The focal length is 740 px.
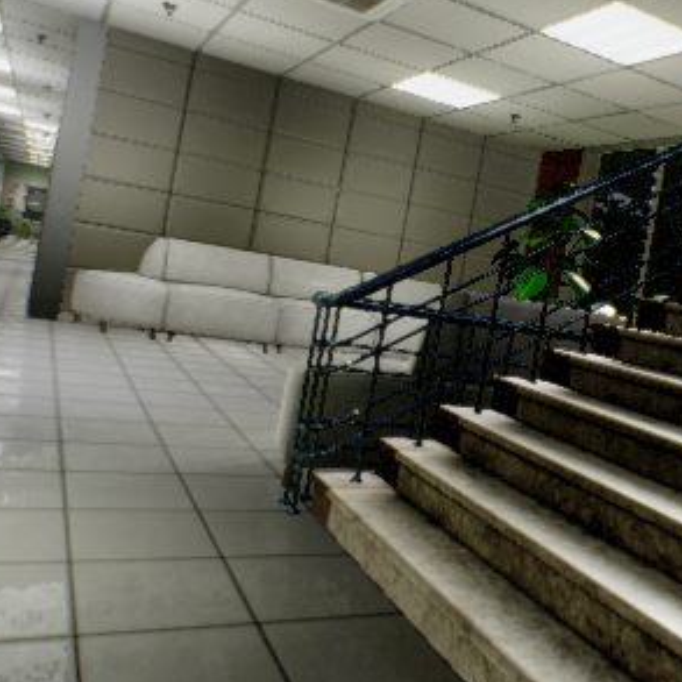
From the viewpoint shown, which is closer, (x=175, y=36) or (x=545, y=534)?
(x=545, y=534)

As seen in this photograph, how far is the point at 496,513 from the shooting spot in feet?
8.63

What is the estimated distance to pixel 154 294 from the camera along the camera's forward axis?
8.20 m

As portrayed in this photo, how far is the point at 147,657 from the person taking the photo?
2.16m

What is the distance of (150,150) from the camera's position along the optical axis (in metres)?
8.76

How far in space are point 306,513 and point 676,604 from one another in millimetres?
1807

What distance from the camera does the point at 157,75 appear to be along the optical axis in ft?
28.4

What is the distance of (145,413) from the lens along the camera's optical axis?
4963 mm

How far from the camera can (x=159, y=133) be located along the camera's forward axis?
8.76m

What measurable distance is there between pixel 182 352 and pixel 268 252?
6.99 ft

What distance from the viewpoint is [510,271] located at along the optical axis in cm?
884

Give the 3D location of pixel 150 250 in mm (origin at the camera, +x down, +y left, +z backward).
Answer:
(-1073, 2106, -8859)

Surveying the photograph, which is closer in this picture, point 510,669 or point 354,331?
point 510,669

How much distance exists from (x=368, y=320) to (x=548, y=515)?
6443 mm

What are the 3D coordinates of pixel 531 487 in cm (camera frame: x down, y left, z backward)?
(57, -77, -292)

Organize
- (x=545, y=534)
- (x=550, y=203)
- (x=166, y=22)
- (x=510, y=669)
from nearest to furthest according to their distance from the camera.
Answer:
(x=510, y=669) → (x=545, y=534) → (x=550, y=203) → (x=166, y=22)

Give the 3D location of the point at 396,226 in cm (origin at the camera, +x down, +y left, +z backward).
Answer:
(-156, -79, -993)

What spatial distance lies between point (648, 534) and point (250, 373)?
5.14 m

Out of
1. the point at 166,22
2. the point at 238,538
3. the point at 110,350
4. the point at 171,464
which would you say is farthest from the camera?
the point at 166,22

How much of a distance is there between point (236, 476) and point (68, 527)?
40.4 inches

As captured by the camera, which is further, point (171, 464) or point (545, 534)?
point (171, 464)

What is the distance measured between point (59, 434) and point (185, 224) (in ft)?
17.0

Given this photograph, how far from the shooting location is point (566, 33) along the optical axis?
222 inches
